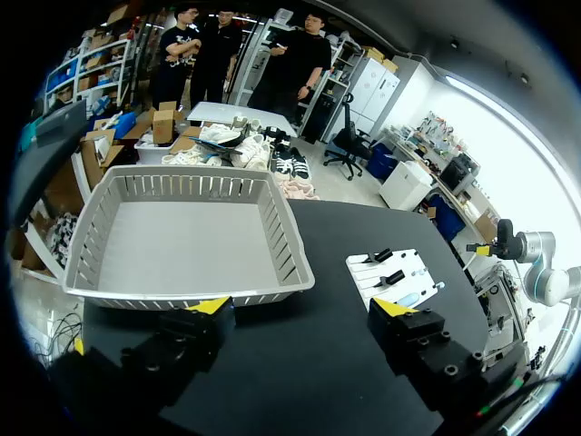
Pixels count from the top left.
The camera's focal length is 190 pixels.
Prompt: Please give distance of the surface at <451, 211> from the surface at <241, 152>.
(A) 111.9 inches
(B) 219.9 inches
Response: A

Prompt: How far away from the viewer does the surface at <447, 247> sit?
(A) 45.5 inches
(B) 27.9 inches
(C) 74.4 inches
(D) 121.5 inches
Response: B

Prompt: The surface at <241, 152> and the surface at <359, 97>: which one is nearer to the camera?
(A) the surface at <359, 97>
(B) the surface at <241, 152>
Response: B

